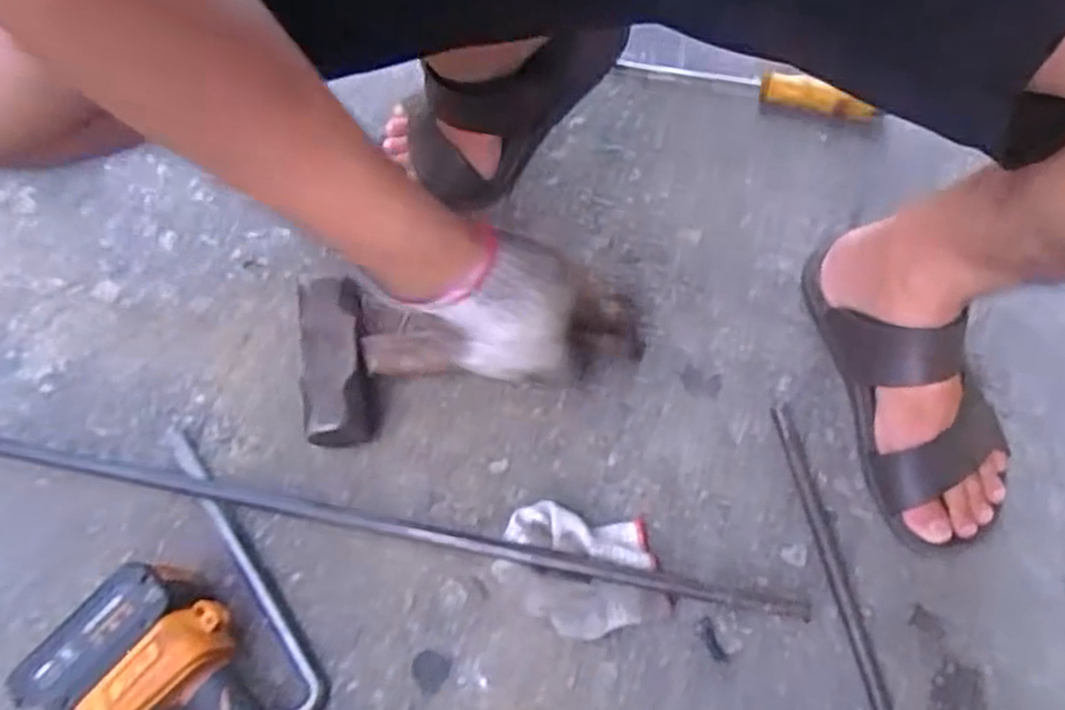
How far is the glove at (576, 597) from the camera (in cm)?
56.3
